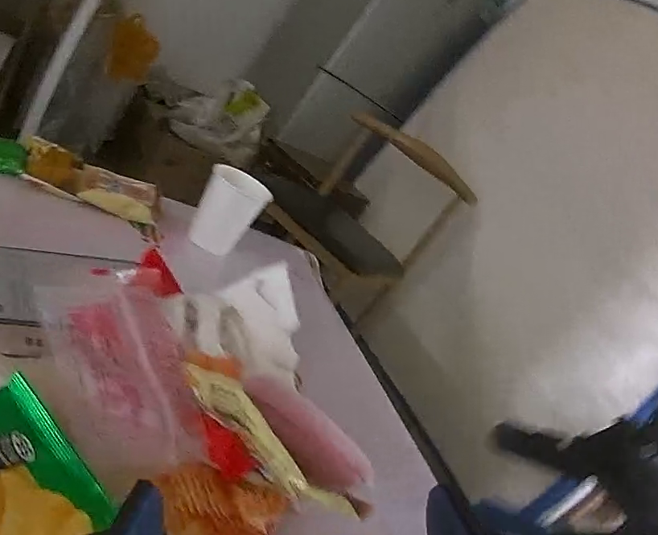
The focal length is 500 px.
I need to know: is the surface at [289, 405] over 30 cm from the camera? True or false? False
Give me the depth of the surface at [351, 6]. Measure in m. 1.816 m
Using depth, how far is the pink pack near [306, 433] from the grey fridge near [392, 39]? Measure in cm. 194.3 cm
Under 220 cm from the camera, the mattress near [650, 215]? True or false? True
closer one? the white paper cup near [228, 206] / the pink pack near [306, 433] The pink pack
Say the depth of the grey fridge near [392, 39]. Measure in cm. 185.9 cm
